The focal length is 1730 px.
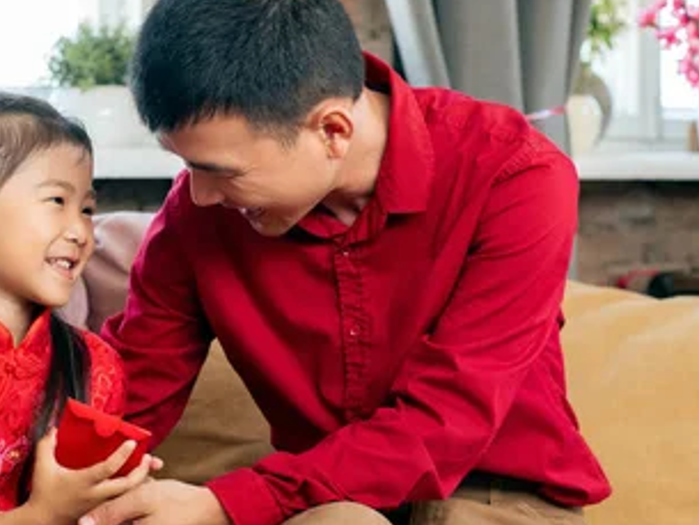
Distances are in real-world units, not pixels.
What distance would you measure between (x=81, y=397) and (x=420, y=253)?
405 mm

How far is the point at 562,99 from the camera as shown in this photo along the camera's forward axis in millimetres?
3592

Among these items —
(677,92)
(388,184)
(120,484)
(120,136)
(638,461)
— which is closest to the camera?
(120,484)

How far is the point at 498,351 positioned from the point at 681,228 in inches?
107

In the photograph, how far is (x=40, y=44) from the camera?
3.51 meters

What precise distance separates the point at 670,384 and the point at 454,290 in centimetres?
60

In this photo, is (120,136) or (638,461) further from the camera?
(120,136)

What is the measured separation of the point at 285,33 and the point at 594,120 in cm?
236

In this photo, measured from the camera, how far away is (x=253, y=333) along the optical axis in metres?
1.97

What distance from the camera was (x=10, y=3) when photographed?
3467 mm

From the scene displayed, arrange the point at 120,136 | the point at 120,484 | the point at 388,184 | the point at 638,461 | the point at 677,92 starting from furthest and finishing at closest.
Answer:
1. the point at 677,92
2. the point at 120,136
3. the point at 638,461
4. the point at 388,184
5. the point at 120,484

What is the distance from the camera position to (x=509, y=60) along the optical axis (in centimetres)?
343

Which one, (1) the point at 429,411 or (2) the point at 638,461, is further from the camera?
(2) the point at 638,461

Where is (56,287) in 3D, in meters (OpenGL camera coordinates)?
(-0.30, -0.03, -1.79)

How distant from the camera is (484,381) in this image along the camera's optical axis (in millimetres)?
1818

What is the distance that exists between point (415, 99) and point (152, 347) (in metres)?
0.42

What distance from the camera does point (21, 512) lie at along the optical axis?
1604mm

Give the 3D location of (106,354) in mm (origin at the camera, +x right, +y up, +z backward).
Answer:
(-271, -102, -1929)

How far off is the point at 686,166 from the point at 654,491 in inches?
79.3

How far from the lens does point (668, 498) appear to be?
2.33 meters

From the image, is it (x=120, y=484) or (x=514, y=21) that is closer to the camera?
(x=120, y=484)

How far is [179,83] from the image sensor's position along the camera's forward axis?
1701mm

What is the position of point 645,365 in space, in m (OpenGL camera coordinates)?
(0.41, -0.14, -2.42)
